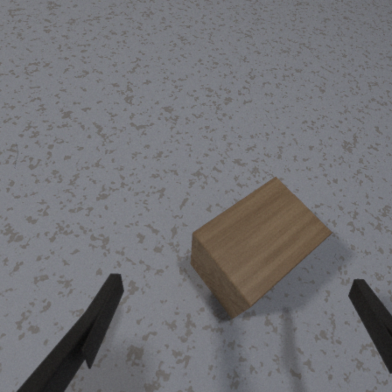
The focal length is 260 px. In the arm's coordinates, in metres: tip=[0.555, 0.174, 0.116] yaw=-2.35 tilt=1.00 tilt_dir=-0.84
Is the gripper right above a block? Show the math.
Block: pixel (254, 245)
Where the gripper would land if lowered vertically: (219, 306)
Gap right in the picture ≈ 0.011 m
Gap up in the picture ≈ 0.023 m
Picture right, in the arm's axes = (cos(yaw), sin(yaw)) = (cos(-2.35), sin(-2.35)) = (-0.703, -0.711)
Picture up, in the arm's axes = (-sin(yaw), cos(yaw)) = (0.711, -0.703)
Move = gap right × picture right + gap up × picture up = 0.011 × (-0.703, -0.711) + 0.023 × (0.711, -0.703) = (0.009, -0.024) m
New position = tip + move = (0.555, 0.174) + (0.009, -0.024) = (0.564, 0.150) m
Length of the move = √(0.009² + (-0.024)²) = 0.026 m
Lined up (within 0.02 m)? 0.026 ≥ 0.02, so no
